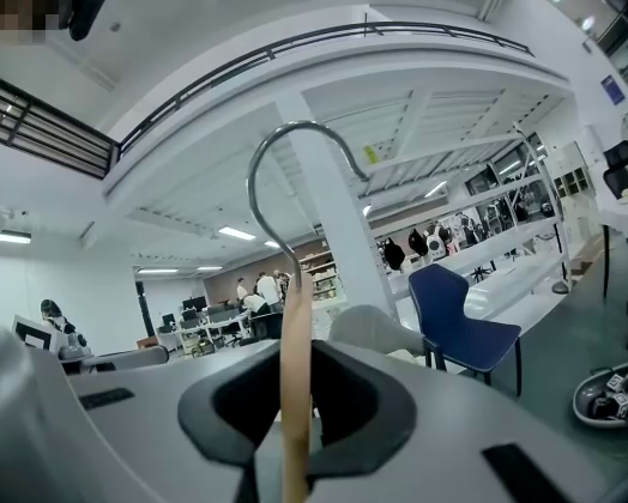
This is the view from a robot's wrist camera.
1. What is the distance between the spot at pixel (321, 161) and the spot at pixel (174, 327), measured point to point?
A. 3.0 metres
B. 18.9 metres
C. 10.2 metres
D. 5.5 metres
D
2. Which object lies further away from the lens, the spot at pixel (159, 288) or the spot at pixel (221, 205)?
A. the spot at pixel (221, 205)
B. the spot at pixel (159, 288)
B
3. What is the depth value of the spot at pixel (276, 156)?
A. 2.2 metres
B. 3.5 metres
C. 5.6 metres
A
